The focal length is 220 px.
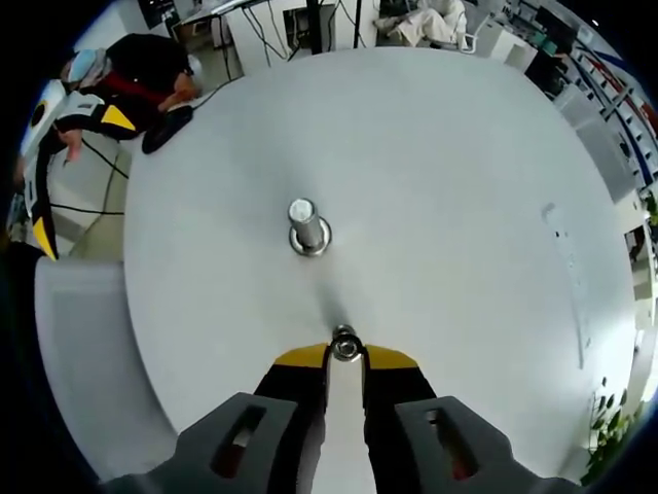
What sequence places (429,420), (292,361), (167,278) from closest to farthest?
(429,420) < (292,361) < (167,278)

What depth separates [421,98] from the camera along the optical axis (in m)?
0.257

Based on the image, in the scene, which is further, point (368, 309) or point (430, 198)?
point (430, 198)

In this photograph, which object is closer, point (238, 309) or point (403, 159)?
point (238, 309)

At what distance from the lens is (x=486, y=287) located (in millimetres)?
186

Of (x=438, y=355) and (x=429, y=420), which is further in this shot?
(x=438, y=355)

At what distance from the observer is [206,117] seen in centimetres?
25.4

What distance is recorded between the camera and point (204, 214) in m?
0.210

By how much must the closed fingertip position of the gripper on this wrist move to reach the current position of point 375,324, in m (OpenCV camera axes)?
(0.030, 0.001, 0.055)

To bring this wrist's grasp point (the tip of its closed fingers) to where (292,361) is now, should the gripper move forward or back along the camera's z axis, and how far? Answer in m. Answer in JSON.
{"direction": "back", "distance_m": 0.042}

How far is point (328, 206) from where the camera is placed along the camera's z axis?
0.209 metres

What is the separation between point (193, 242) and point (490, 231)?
1.087ft

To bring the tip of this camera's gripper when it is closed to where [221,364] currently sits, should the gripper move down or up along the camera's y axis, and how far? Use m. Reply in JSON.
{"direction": "down", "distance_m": 0.048}

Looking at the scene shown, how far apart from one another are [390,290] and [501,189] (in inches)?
8.03

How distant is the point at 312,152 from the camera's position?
0.743 feet

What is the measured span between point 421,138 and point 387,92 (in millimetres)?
106

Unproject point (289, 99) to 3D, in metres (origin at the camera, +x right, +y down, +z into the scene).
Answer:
(-0.068, -0.221, 0.255)

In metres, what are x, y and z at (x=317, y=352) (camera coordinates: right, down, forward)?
(-0.009, 0.048, 0.096)

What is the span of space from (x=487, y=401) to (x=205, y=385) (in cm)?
30.5

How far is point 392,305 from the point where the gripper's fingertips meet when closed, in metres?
0.076

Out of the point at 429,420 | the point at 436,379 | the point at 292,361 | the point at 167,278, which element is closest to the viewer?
the point at 429,420

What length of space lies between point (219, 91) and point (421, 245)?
41.8 cm

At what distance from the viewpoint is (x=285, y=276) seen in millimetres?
193

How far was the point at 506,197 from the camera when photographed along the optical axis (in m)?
0.213

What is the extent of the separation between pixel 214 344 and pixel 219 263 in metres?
0.081

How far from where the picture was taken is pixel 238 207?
0.211m

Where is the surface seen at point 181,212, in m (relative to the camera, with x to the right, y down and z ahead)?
(-0.188, -0.048, 0.213)
